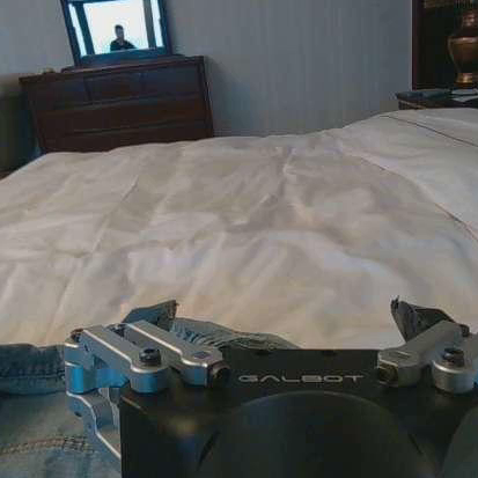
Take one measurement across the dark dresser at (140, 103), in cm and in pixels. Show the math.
Real size ≈ 113.1 cm
Edges: (32, 116), (208, 95)
Size in the image = √((208 − 32)² + (116 − 95)²) = 177 px
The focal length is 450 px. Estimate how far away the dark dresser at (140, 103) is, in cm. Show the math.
Distance = focal length × real size ÷ size in the image = 450 × 113.1 ÷ 177 = 287.5 cm
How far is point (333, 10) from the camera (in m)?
3.28
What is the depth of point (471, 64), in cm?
218.6
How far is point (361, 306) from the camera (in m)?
0.54
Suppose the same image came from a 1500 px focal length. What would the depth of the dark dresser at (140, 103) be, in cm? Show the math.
Distance = focal length × real size ÷ size in the image = 1500 × 113.1 ÷ 177 = 958.5 cm
